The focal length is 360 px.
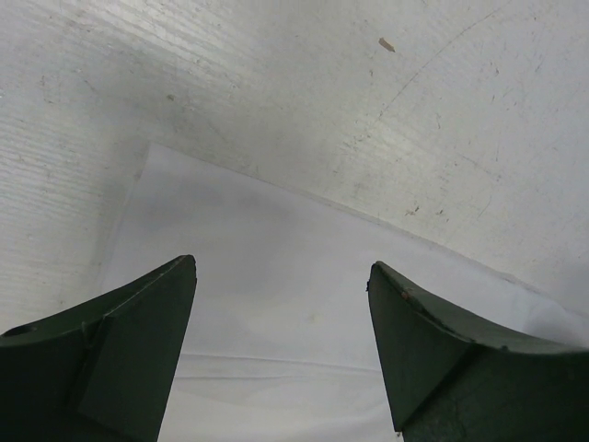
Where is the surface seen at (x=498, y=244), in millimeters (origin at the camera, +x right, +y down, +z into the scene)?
(178, 17, 311)

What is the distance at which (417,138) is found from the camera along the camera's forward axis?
0.237 meters

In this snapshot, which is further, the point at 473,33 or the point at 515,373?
the point at 473,33

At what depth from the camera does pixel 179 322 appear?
0.428 feet

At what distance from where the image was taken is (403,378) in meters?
0.100

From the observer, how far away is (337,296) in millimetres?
265

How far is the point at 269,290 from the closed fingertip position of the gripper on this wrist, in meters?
0.095

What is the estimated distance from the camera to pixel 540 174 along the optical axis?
0.297 meters

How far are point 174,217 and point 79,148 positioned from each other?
5.6 cm

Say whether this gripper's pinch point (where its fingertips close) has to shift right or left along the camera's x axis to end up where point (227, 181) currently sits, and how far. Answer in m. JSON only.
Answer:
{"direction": "left", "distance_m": 0.031}

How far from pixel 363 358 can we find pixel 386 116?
19.6 centimetres

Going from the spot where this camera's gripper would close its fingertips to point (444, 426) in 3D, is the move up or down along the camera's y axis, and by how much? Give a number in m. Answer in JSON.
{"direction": "down", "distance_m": 0.025}

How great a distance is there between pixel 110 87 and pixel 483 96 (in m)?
0.229

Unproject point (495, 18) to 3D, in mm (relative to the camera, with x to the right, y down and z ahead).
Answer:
(127, -129, 224)

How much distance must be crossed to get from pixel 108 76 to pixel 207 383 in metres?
0.201

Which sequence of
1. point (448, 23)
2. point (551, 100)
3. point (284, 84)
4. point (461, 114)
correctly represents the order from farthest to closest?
point (551, 100) → point (461, 114) → point (448, 23) → point (284, 84)

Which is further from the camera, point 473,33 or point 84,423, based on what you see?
point 473,33

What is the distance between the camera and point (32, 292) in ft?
0.612

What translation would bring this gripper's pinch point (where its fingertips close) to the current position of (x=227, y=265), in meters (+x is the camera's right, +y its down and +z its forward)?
(-0.035, 0.008, 0.073)

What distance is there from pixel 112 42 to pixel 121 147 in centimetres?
4.6

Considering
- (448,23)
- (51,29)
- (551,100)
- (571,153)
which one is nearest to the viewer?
(51,29)

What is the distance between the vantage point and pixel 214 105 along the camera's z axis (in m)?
0.184

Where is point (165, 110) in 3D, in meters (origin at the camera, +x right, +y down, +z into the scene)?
(-0.062, -0.056, 0.177)

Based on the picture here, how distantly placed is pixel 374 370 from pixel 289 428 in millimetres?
87

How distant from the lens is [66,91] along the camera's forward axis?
0.522ft

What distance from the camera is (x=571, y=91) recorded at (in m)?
0.273

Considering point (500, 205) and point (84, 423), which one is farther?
point (500, 205)
